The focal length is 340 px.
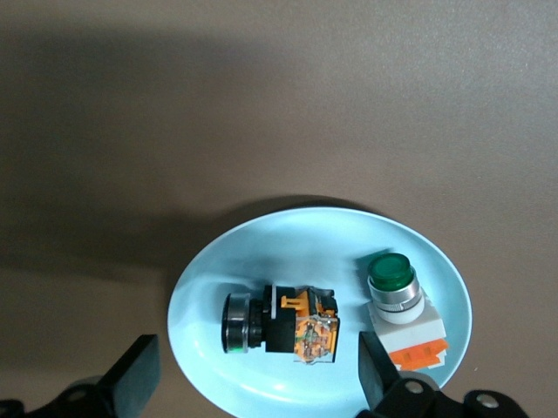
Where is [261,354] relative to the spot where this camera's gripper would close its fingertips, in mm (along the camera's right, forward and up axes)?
(-4, 69, -36)

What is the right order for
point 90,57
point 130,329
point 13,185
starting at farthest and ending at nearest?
1. point 130,329
2. point 13,185
3. point 90,57

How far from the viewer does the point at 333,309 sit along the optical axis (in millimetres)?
196

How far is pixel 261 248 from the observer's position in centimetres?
19.7

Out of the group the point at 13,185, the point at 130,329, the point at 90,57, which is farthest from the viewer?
the point at 130,329

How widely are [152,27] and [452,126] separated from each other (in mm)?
150

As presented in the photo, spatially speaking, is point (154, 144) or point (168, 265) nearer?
point (154, 144)

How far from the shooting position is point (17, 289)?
220mm

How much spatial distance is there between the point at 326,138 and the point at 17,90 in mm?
156

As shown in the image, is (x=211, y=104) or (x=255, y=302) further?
(x=255, y=302)

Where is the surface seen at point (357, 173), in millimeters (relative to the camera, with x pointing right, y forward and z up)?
(40, 179, 21)

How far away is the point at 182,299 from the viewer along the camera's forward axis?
0.206 metres

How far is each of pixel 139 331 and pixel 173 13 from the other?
0.646 feet

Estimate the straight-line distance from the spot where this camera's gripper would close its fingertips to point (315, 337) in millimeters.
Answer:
42

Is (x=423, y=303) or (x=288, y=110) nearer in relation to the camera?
(x=288, y=110)

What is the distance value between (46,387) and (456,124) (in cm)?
33.7

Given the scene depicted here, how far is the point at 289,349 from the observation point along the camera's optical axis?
7.63 inches

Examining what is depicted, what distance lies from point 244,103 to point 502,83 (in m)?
0.123

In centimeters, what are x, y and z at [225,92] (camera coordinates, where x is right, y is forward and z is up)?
(-2.7, 16.4, 5.8)

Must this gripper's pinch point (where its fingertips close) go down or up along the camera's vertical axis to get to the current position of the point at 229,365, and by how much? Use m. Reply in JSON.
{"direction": "down", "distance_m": 0.046}

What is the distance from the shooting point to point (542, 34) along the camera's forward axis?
0.149 m

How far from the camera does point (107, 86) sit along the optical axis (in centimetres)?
16.4

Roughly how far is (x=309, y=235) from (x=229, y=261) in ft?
0.165

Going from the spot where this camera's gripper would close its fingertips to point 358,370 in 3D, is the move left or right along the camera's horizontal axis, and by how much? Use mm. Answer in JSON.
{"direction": "right", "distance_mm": 44}

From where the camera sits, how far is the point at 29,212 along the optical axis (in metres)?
0.195

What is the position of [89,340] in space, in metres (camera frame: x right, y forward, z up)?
(-0.137, 0.238, -0.091)

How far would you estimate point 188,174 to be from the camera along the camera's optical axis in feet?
0.598
